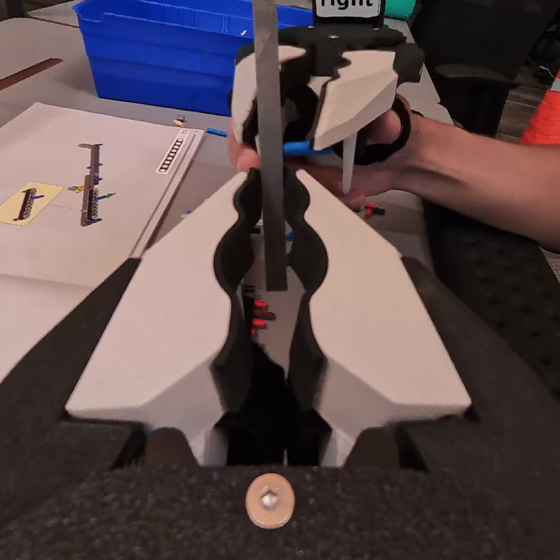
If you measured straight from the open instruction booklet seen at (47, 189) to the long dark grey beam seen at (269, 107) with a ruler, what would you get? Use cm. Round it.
28 cm
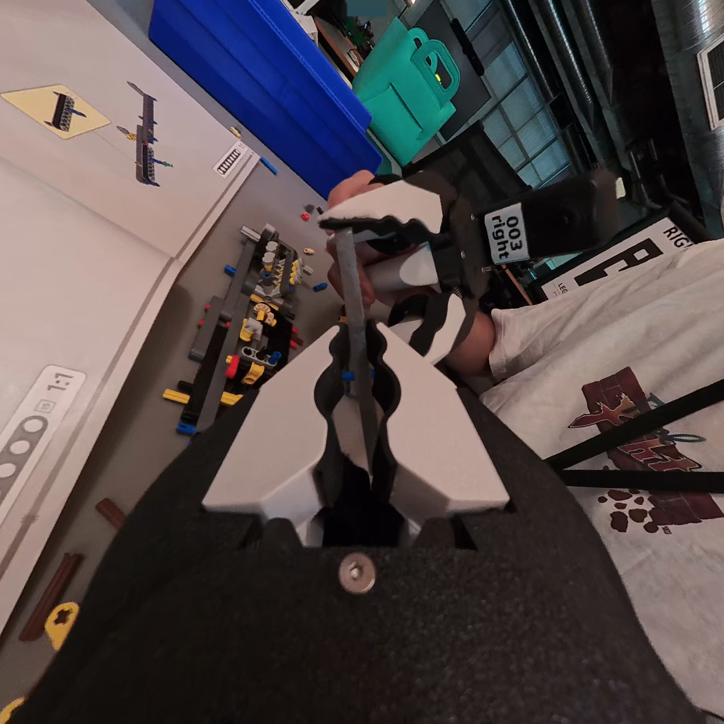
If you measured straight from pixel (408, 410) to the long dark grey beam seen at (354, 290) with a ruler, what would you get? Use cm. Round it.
7 cm
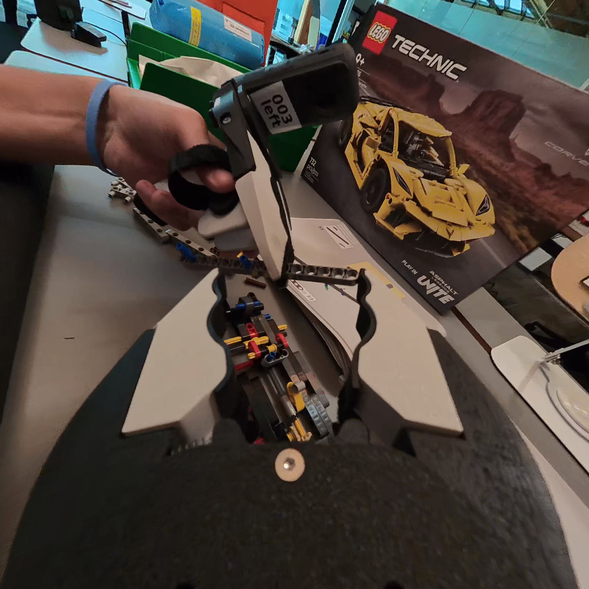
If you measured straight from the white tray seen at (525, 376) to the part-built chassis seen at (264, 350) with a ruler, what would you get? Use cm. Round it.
40 cm
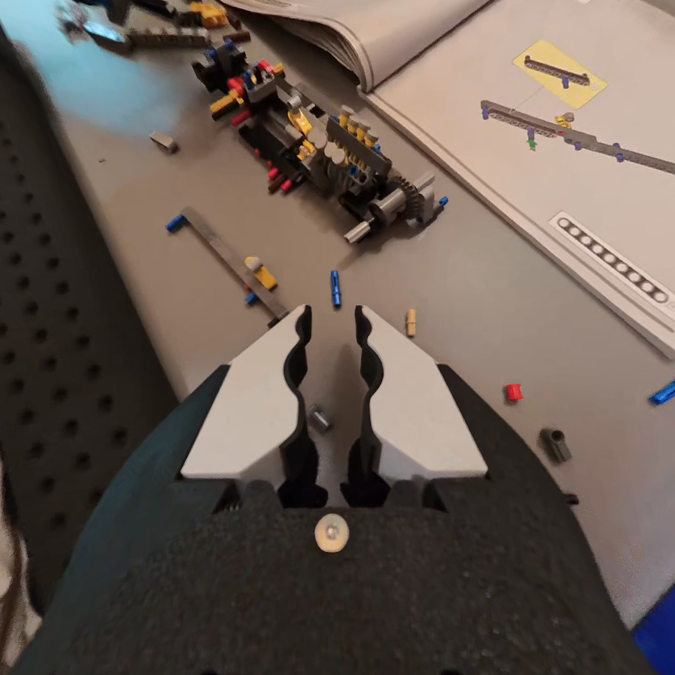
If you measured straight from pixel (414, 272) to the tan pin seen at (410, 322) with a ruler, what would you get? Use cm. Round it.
4 cm
